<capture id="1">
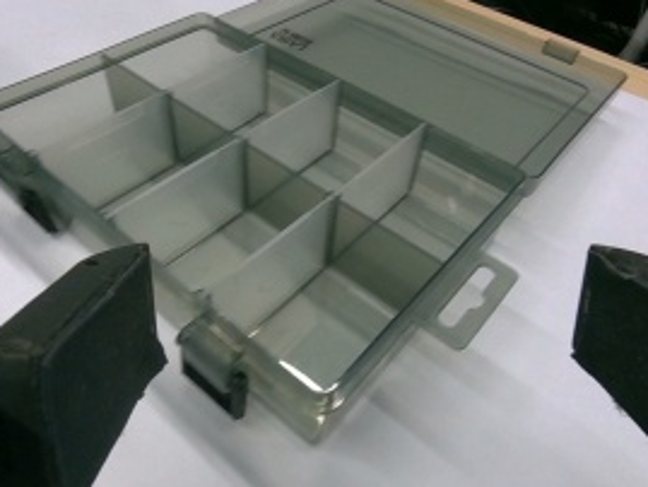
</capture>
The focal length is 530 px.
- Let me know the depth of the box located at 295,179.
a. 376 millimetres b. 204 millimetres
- b. 204 millimetres
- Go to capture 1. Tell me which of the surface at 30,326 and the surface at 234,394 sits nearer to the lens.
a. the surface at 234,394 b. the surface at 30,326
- b. the surface at 30,326
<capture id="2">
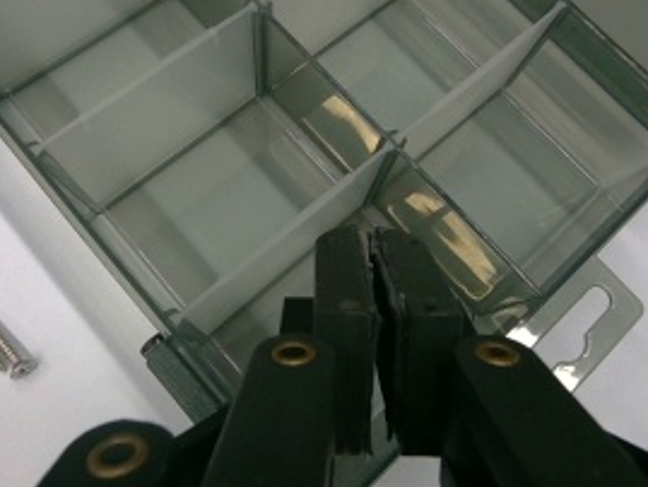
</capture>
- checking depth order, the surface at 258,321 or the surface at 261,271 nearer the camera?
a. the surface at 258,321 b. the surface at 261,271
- b. the surface at 261,271
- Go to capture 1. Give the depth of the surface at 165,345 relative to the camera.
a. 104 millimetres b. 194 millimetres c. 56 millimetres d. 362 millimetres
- b. 194 millimetres
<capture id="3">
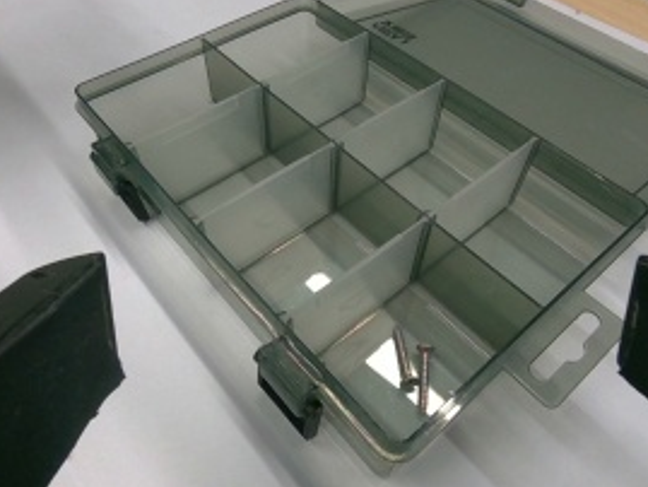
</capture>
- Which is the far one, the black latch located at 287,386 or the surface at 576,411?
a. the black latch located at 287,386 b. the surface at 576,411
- b. the surface at 576,411
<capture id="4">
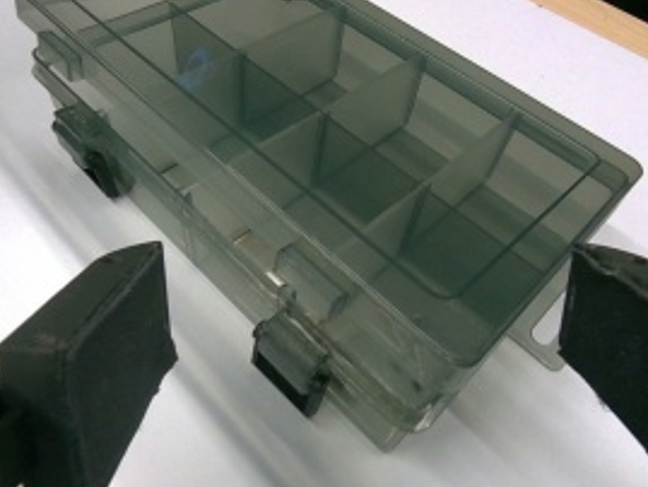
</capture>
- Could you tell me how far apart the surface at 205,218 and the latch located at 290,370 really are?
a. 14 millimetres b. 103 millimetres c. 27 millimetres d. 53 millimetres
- d. 53 millimetres
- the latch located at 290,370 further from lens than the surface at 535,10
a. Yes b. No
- b. No
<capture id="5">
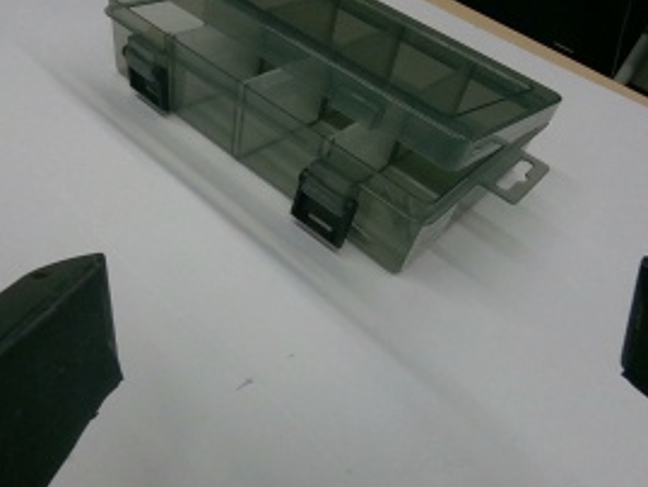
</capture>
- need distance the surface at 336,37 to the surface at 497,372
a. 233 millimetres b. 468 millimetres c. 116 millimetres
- a. 233 millimetres
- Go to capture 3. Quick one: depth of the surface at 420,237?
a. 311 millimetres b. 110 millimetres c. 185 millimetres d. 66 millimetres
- c. 185 millimetres
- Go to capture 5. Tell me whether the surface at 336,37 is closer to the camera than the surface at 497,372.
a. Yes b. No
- b. No
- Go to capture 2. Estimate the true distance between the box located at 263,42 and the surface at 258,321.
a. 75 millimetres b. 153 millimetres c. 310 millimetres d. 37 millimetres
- a. 75 millimetres
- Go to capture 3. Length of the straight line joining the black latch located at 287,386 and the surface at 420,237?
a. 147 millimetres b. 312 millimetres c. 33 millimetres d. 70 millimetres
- d. 70 millimetres
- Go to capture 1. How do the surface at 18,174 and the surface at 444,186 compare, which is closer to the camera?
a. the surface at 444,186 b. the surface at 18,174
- b. the surface at 18,174
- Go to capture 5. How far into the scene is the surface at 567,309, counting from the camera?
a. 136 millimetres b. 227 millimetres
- b. 227 millimetres
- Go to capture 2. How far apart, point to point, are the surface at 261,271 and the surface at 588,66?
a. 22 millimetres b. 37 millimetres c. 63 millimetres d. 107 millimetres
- d. 107 millimetres
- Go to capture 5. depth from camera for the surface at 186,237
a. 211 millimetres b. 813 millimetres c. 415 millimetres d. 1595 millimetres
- a. 211 millimetres
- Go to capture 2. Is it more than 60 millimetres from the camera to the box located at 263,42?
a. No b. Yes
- b. Yes
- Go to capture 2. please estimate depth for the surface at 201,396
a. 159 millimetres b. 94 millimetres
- b. 94 millimetres
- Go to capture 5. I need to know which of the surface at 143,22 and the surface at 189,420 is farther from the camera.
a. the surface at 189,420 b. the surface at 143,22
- b. the surface at 143,22
